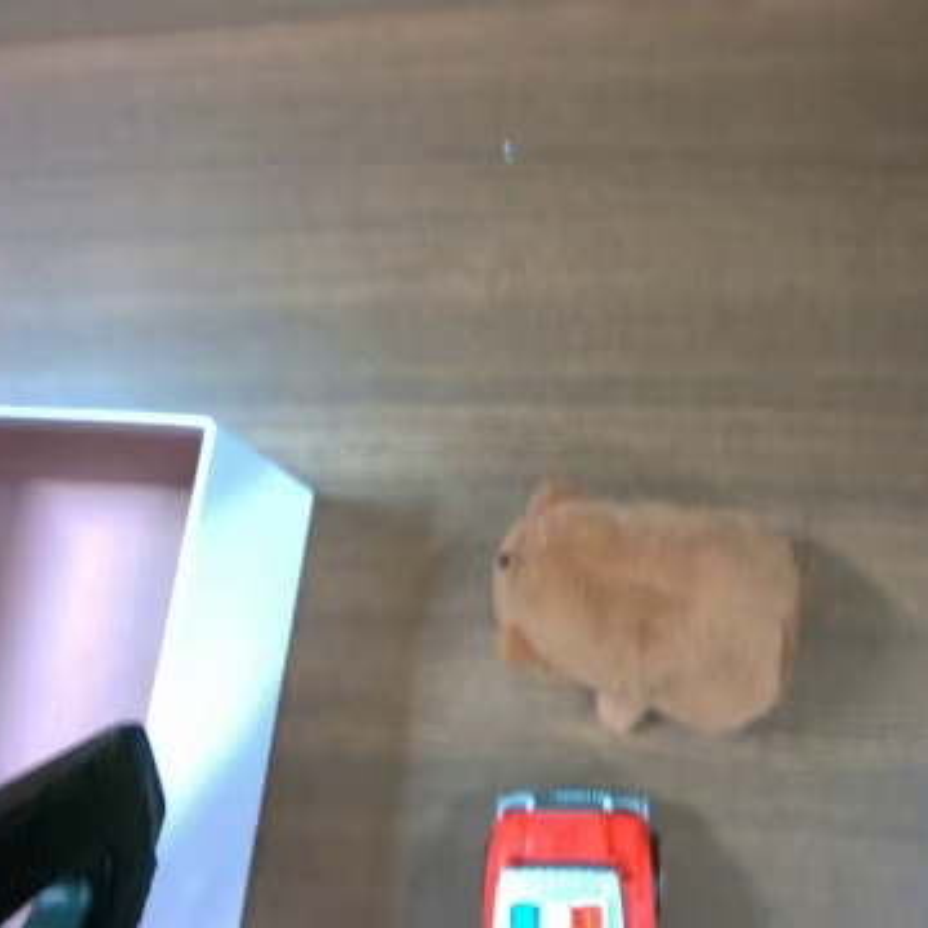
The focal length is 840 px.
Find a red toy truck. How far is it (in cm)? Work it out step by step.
Location: (573, 867)
Edges: (488, 858), (658, 858)
Size in the image = 658 - 488 = 170 px
Physical size: about 5.7 cm
Distance from the camera = focal length * physical size / size in the image = 840 * 5.7 / 170 = 28.2 cm
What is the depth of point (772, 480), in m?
0.357
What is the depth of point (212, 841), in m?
0.296
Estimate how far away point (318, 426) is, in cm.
38.5
